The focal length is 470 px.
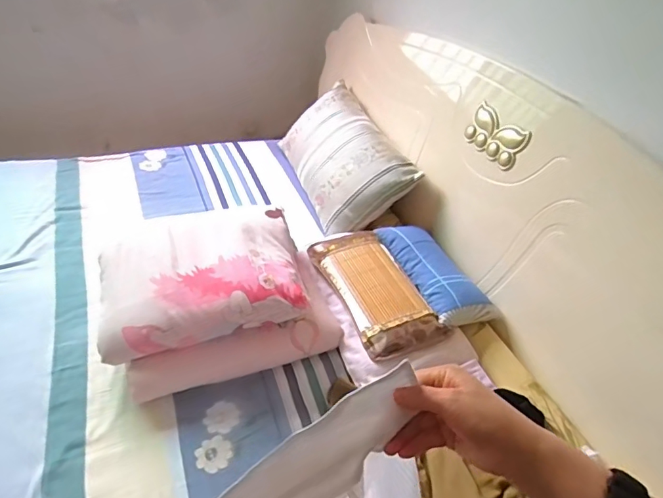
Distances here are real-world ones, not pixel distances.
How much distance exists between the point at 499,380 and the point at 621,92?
73.1cm

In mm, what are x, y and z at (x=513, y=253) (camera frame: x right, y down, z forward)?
(474, 13, 1225)

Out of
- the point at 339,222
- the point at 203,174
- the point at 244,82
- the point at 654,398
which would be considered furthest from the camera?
the point at 244,82

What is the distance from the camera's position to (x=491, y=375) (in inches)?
45.54

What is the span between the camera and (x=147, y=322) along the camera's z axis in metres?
1.004

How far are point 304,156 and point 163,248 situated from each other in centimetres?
73.9

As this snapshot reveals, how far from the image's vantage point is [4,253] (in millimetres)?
1326

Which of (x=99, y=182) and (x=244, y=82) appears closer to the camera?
(x=99, y=182)

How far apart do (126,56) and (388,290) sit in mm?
1832

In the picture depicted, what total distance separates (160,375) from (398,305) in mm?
574

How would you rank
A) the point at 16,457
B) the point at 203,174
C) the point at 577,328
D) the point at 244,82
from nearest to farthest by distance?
the point at 16,457, the point at 577,328, the point at 203,174, the point at 244,82

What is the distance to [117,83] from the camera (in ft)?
7.500

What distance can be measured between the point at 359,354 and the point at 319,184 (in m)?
0.653

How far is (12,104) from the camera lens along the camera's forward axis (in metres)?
2.173

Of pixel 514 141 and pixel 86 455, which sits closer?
pixel 86 455

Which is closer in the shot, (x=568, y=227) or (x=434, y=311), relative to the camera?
(x=568, y=227)

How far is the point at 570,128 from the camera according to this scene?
105.4 centimetres

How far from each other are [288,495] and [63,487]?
2.184 ft

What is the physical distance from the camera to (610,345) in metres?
1.059

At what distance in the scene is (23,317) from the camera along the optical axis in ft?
3.756

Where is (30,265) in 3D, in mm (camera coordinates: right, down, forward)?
(-831, 46, 1295)

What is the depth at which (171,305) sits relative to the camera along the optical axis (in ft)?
3.337

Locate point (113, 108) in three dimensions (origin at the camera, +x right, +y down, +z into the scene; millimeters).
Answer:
(-1080, -697, 2322)
